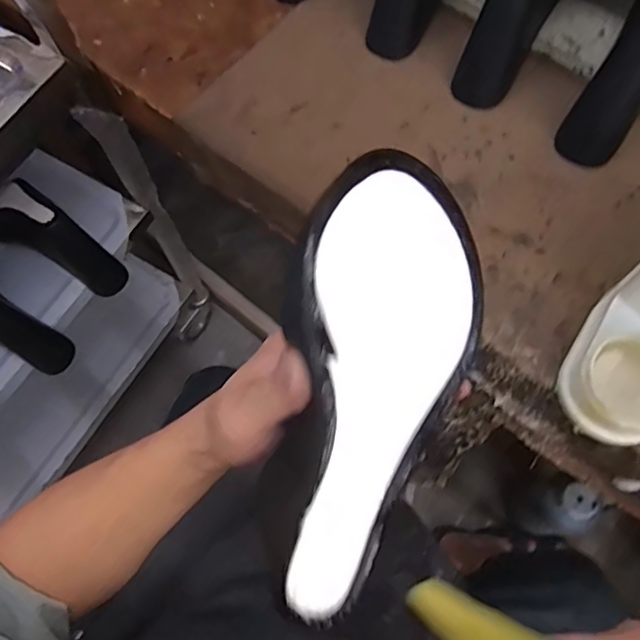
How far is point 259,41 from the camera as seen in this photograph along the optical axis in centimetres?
59.6

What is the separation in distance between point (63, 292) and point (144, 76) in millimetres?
330

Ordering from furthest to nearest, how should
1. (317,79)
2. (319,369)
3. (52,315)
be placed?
(52,315) → (317,79) → (319,369)

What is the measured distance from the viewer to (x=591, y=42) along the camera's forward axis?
22.61 inches

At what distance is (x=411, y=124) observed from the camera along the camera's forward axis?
55.7cm

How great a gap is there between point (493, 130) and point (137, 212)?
52.0 centimetres

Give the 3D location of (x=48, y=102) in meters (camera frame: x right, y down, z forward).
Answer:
(-0.279, -0.223, 0.554)

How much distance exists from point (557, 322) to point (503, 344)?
52 mm

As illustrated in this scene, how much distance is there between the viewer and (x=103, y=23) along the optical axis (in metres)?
0.610

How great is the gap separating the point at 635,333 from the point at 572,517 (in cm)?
53.4

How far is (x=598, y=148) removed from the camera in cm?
51.8

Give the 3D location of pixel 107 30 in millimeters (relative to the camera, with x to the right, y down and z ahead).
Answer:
(-239, -323, 607)

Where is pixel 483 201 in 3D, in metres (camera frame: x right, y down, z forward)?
(0.151, -0.110, 0.518)

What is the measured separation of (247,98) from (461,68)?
0.215 metres

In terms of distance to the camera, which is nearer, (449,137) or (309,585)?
(309,585)

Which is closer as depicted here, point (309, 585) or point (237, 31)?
point (309, 585)

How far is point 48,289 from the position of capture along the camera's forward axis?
75.8 centimetres

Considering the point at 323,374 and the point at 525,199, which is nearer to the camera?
the point at 323,374

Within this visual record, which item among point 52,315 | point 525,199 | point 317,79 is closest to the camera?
point 525,199

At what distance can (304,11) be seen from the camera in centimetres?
61.0

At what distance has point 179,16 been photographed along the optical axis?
1.993 feet

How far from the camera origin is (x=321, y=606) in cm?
23.3

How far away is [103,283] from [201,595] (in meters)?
0.455
